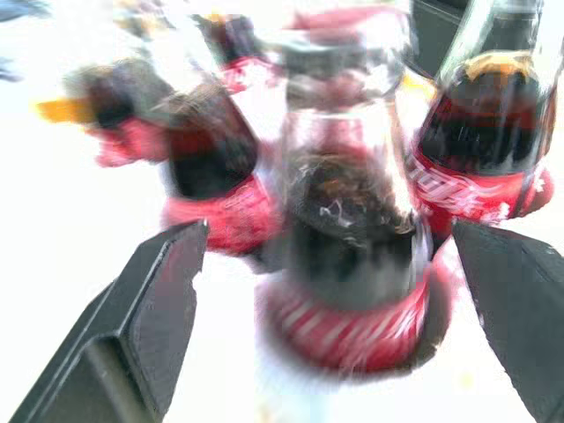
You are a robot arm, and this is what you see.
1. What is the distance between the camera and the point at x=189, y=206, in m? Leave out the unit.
0.166
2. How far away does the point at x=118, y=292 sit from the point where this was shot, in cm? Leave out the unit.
6.4
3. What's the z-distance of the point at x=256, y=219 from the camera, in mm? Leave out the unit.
172
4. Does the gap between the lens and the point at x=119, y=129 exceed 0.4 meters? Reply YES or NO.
NO
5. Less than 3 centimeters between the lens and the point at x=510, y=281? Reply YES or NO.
NO
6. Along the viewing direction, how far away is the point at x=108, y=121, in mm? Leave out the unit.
207
